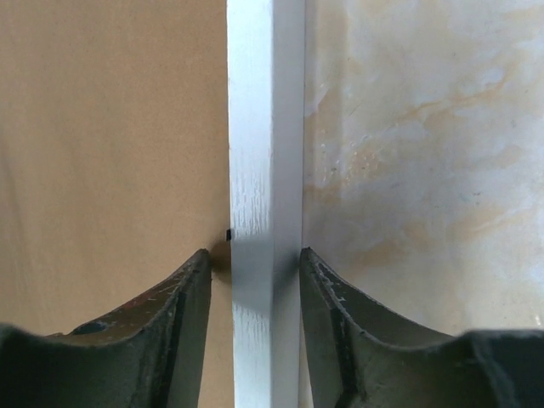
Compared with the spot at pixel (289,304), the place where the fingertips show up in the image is higher.
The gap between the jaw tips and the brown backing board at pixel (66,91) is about 147 millimetres.
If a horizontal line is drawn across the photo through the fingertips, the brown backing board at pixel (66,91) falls above it.
